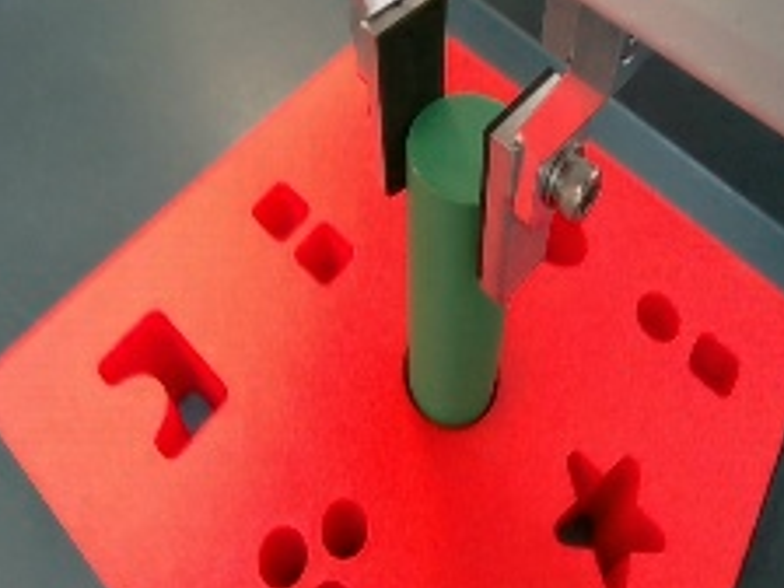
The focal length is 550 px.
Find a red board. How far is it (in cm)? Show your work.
Pixel: (320, 568)
Edge pixels: (52, 313), (732, 583)
Apparent span = √((732 - 52)² + (583 - 313)²) = 732 px
Real span ≈ 24.7 cm
Depth = focal length · real span / apparent span = 550 · 24.7 / 732 = 18.6 cm
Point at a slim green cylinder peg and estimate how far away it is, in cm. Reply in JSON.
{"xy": [456, 330], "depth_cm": 16.3}
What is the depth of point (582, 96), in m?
0.105
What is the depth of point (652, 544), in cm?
19.0
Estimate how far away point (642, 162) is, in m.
0.328
